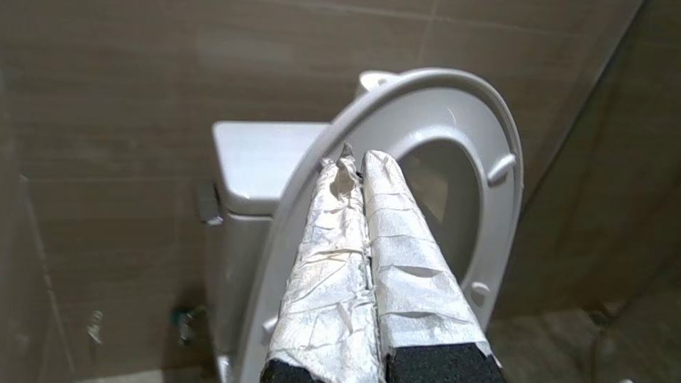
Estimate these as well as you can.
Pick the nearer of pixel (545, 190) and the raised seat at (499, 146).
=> the raised seat at (499, 146)
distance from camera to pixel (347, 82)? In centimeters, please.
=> 80.6 cm
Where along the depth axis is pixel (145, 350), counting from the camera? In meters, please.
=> 1.079 m
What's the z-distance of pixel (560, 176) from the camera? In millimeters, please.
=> 1080 mm
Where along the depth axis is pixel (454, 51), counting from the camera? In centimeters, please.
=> 83.2 cm
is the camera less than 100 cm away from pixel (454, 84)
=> yes
